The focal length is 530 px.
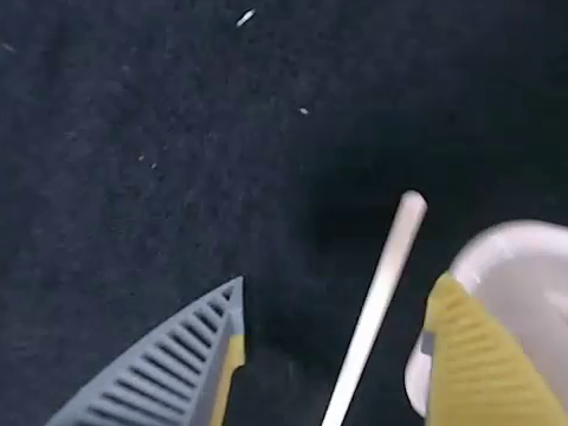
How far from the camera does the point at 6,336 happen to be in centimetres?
16.4

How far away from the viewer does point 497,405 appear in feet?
0.30

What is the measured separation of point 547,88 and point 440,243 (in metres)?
0.05

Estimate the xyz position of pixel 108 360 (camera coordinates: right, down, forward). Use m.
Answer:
(-0.054, 0.046, 0.167)

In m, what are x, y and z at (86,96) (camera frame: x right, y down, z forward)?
(-0.048, -0.028, 0.132)

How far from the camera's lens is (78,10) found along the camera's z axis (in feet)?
0.41

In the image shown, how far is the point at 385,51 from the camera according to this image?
125mm

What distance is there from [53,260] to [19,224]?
0.53 inches

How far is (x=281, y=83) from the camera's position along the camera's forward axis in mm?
129

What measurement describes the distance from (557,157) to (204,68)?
90 mm

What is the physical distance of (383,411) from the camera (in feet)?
0.57

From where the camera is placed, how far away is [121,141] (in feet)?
0.45

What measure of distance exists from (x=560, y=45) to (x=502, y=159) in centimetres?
2.9

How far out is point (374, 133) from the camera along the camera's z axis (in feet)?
0.44

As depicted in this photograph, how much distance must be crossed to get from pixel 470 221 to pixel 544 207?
0.76 inches

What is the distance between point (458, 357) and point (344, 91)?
0.217ft

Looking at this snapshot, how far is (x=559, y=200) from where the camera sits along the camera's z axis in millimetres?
139

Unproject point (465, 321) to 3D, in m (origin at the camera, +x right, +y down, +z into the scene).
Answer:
(0.039, 0.023, 0.114)
